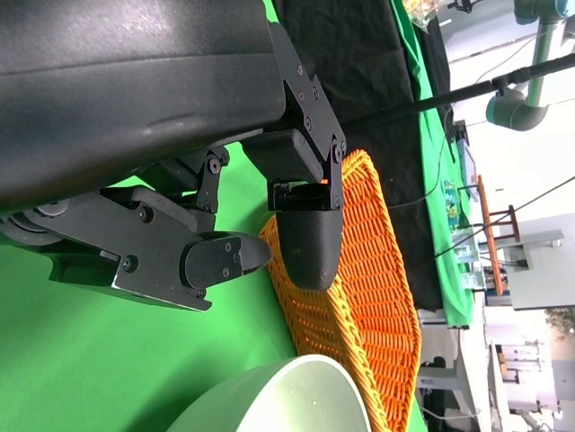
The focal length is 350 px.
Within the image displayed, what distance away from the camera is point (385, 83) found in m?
0.791

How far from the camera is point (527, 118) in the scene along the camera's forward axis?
1243 millimetres

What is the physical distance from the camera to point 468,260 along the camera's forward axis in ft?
3.188

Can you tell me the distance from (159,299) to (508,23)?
1.771m

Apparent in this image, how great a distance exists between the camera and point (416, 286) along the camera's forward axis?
1.008 meters

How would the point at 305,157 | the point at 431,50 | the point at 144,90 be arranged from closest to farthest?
the point at 144,90 → the point at 305,157 → the point at 431,50

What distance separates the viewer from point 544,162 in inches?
64.91

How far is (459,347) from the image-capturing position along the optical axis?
1.140 metres

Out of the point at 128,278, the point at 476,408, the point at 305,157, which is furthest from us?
the point at 476,408

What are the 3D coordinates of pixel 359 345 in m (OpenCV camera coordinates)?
(0.056, 0.109, 0.303)

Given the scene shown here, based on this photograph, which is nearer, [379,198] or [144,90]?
[144,90]

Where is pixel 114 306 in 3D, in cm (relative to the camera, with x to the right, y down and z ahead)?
(-10.9, 5.4, 21.3)

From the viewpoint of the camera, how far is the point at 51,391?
0.581 feet

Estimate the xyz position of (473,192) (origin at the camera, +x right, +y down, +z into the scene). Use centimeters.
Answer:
(67.7, -9.3, 133.1)

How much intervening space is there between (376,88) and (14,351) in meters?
0.797

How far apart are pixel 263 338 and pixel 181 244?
0.256m

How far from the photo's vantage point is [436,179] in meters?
0.887

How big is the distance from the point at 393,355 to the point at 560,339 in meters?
7.803

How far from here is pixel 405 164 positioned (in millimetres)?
864

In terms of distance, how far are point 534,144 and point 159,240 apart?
1.966 m

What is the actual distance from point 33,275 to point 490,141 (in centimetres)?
191.9

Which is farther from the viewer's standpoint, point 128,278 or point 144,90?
point 128,278
